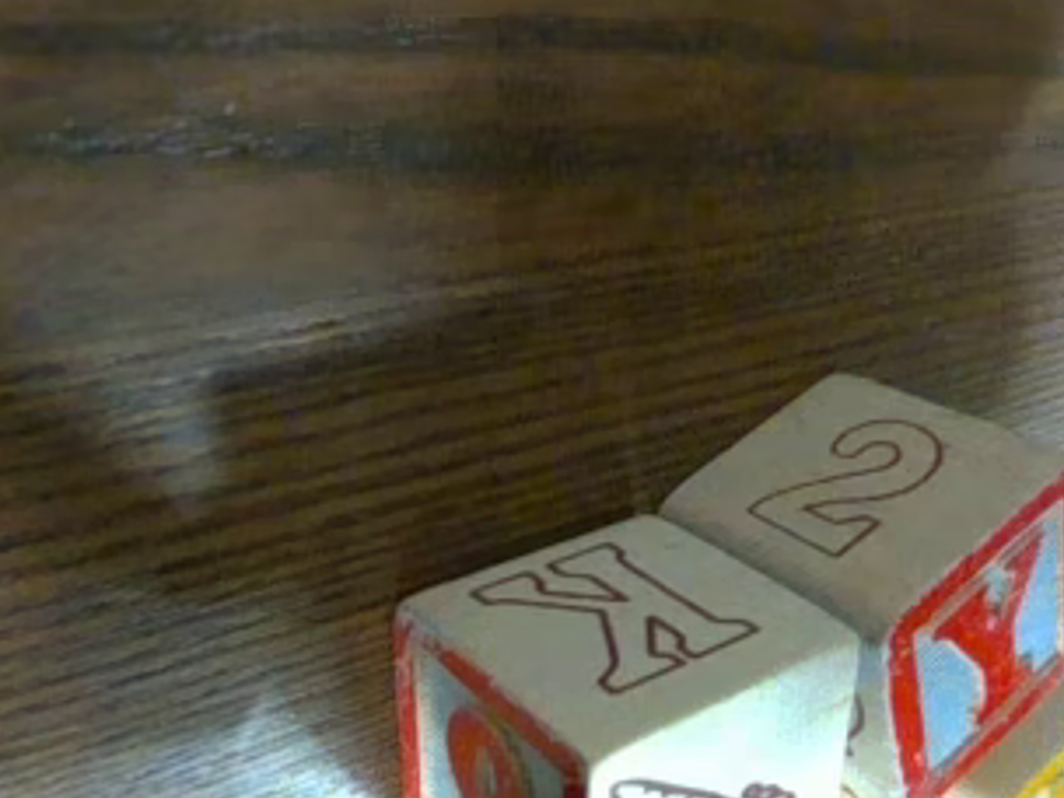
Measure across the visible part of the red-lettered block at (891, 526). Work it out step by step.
Real size ≈ 4.1 cm
Opposite edges: (797, 399), (1028, 711)
Apparent size = √((1028 - 797)² + (711 - 399)²) = 388 px
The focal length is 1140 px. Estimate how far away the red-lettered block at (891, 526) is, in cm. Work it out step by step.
Depth = focal length · real size / apparent size = 1140 · 4.1 / 388 = 12.0 cm
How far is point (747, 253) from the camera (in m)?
0.117
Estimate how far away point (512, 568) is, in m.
0.107
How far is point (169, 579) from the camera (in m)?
0.092
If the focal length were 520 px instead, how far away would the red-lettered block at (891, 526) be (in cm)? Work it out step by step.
Depth = focal length · real size / apparent size = 520 · 4.1 / 388 = 5.5 cm
